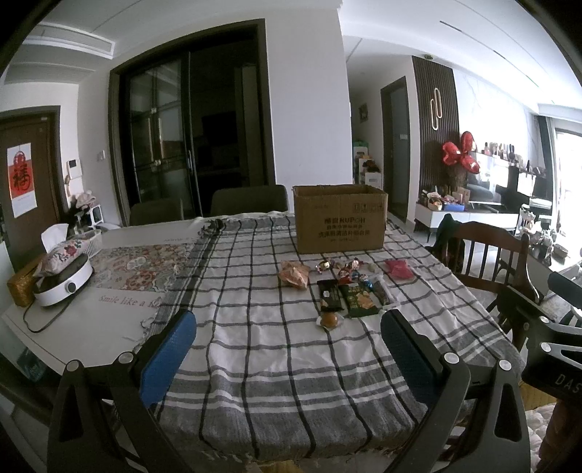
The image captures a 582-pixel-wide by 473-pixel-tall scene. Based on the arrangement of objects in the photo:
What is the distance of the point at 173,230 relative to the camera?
86.5 centimetres

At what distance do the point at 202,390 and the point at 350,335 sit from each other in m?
0.23

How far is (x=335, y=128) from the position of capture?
149.4 centimetres

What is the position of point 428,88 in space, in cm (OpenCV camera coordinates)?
(171.6, -194.6, 181.2)

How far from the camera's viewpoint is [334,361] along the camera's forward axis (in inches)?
10.76

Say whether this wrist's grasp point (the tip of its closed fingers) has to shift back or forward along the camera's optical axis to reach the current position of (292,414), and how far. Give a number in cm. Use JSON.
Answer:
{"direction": "forward", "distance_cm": 7.5}

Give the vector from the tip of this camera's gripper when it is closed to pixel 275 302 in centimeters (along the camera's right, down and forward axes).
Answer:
(-2.3, 6.7, 27.7)

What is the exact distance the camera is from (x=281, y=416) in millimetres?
204

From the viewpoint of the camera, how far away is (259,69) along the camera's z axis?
1309 millimetres

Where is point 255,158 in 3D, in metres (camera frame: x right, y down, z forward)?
(-0.281, -0.749, 1.768)

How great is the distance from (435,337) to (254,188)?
3.137 ft

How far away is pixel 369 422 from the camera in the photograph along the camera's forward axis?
18.3 cm

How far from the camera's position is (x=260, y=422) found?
7.74 inches

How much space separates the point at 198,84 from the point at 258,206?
143.5 cm

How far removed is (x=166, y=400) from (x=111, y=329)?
0.755 feet

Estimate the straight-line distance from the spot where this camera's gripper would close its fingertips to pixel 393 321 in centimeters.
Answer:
6.2

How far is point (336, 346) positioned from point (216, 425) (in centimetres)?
19.8

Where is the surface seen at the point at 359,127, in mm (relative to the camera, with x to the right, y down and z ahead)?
(1550, -2614, 4190)

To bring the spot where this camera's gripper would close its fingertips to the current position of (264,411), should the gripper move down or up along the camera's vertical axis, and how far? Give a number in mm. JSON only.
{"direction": "down", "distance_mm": 157}

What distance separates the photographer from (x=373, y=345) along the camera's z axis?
0.29 metres

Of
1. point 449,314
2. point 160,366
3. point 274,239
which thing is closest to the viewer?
point 160,366

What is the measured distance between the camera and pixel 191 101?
4.900 ft

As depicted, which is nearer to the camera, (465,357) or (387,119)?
(465,357)

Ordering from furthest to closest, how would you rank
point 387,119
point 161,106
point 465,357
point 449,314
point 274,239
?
point 387,119 → point 161,106 → point 274,239 → point 449,314 → point 465,357

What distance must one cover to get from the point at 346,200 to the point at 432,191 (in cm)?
248.5

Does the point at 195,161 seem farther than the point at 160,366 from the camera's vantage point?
Yes
